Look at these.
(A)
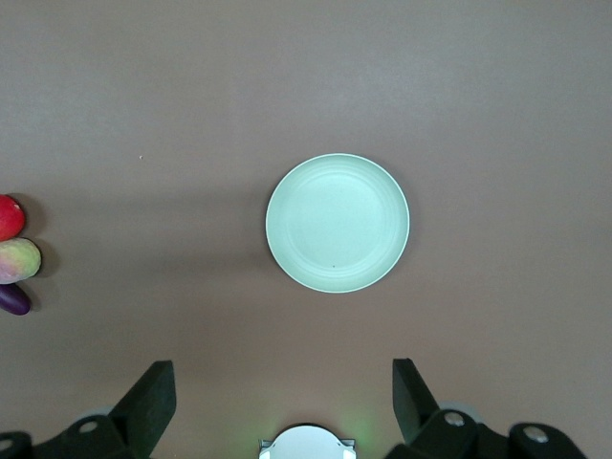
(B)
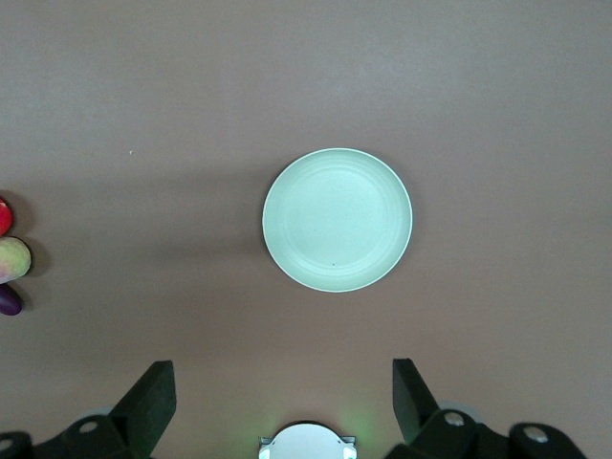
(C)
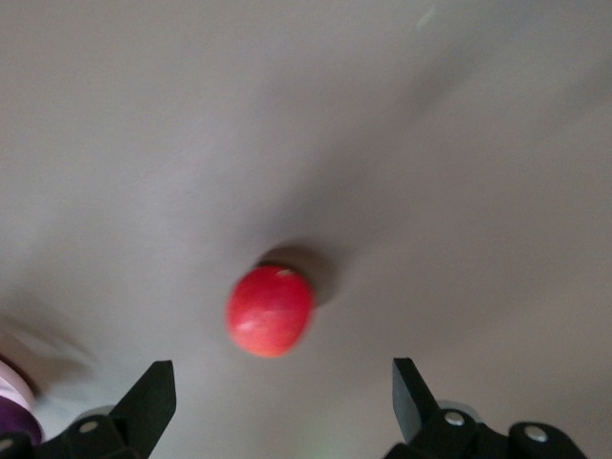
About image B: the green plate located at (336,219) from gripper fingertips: 422 mm.
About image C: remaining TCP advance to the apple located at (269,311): 126 mm.
